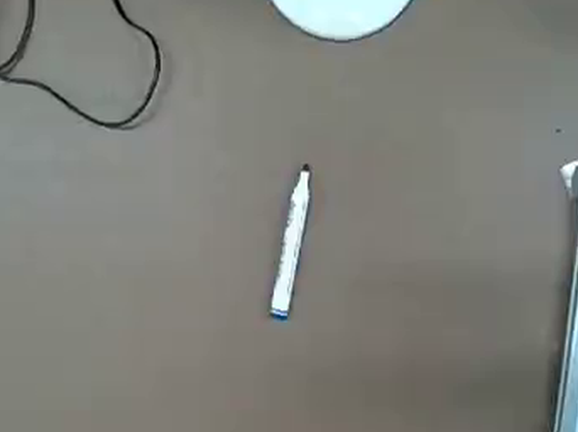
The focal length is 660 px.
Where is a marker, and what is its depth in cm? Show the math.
Location: (301, 196)
Opposite edges: (277, 318), (306, 166)
Size in the image = √((306 − 277)² + (318 − 166)²) = 155 px
Physical size ≈ 13.6 cm
Depth = focal length × physical size / size in the image = 660 × 13.6 / 155 = 57.9 cm
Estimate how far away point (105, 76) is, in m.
0.560
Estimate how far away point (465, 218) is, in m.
0.582
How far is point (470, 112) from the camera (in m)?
0.569
